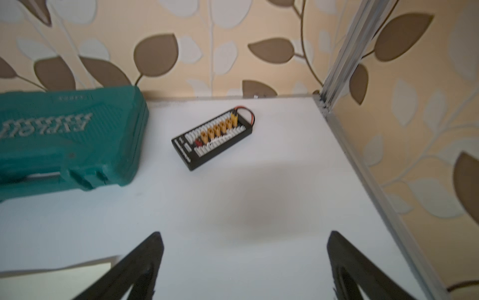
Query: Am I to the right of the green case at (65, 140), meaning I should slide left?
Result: yep
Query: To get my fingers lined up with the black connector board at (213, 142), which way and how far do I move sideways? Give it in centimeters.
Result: Approximately 5.3 centimeters left.
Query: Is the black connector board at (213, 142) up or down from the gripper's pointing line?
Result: It's down in the gripper's frame.
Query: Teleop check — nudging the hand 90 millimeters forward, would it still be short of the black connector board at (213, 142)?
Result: yep
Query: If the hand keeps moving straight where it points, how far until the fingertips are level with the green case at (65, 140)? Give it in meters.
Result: That'd be 0.152 meters.
